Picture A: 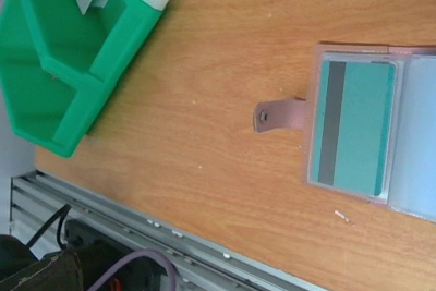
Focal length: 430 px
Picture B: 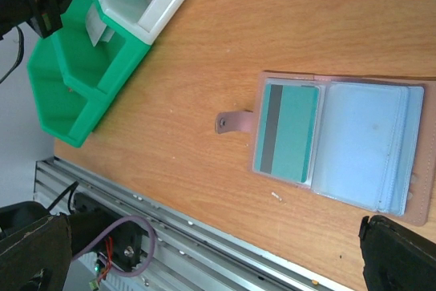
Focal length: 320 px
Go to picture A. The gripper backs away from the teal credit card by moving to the left.
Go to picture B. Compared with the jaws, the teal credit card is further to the right in the image.
